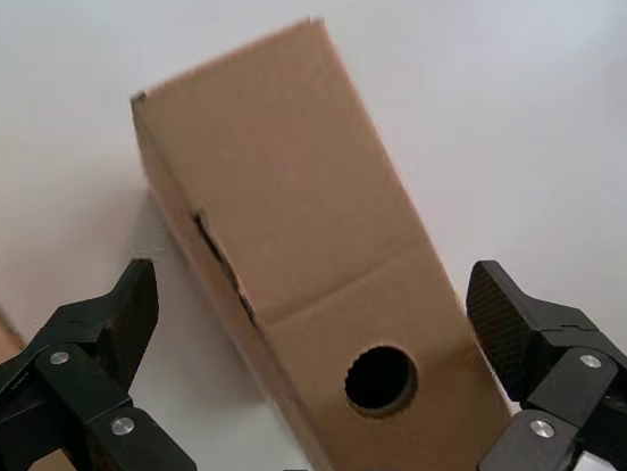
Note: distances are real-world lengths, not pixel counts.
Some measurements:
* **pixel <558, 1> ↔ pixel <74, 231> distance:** 45 centimetres
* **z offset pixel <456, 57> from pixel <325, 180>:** 30 centimetres
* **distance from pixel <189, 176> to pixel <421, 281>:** 7 centimetres
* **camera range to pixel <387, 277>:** 13 centimetres
